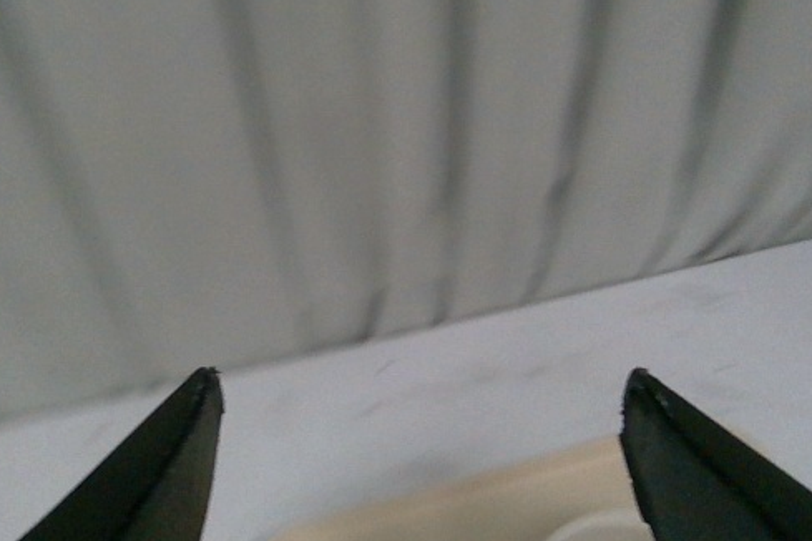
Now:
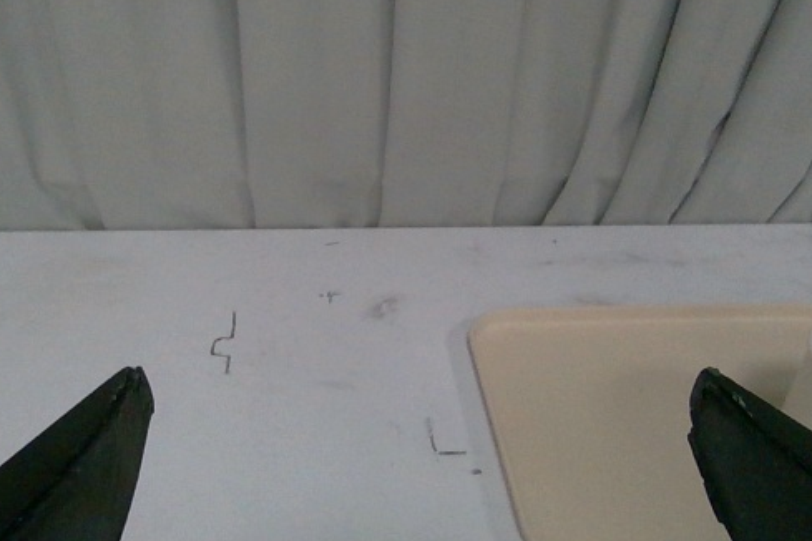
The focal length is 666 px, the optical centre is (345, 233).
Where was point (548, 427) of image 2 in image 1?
out of view
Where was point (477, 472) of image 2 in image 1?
out of view
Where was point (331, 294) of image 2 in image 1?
hidden
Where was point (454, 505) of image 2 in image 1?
out of view
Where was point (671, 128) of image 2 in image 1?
[491, 215]
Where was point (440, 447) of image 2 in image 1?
out of view
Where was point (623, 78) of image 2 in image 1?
[409, 172]
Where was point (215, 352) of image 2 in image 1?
out of view
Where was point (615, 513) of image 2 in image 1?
out of view
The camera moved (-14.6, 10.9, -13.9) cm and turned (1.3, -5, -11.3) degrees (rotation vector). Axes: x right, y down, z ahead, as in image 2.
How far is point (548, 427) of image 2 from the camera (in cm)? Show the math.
In image 1: out of view, so can't triangulate
Depth by eye ≈ 41.9 cm
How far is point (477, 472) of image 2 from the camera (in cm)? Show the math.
In image 1: out of view, so can't triangulate
Depth by eye ≈ 39.1 cm
